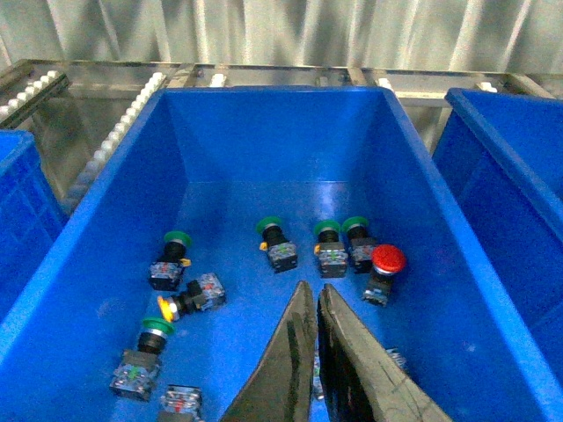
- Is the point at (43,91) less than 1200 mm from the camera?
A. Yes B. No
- A. Yes
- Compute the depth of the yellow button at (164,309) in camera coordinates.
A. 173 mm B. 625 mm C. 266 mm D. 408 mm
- D. 408 mm
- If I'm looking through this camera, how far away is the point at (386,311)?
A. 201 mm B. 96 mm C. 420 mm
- C. 420 mm
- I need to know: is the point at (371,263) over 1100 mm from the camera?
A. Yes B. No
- B. No
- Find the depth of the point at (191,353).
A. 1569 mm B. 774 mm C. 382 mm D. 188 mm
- C. 382 mm
